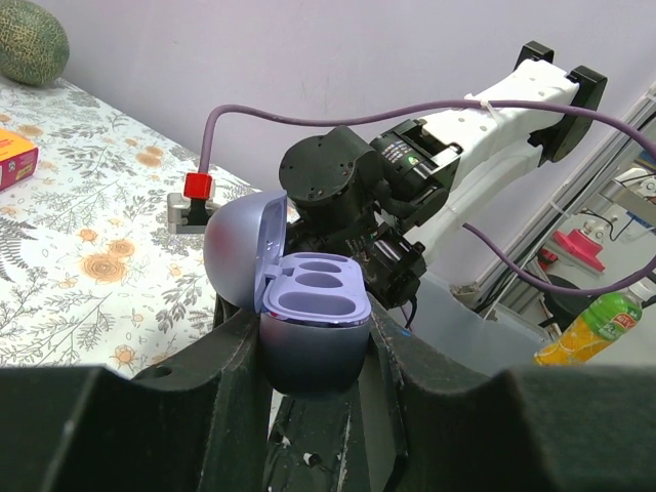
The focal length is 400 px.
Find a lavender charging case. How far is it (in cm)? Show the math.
Position in the image: (309, 296)
Edges: (239, 198), (351, 385)
Span in pixels = sqrt((351 - 239)^2 + (385 - 198)^2) = 218 px
True span ≈ 5.3 cm
Depth = focal length * true span / span in pixels = 400 * 5.3 / 218 = 9.7 cm
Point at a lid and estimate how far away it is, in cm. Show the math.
Position in the image: (244, 231)
Edges: (236, 306), (250, 194)
Span in pixels = sqrt((250 - 236)^2 + (306 - 194)^2) = 113 px
True span ≈ 2.8 cm
Depth = focal length * true span / span in pixels = 400 * 2.8 / 113 = 9.9 cm
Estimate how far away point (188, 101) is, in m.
0.76
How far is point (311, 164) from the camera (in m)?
0.29
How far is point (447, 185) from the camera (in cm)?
36.6
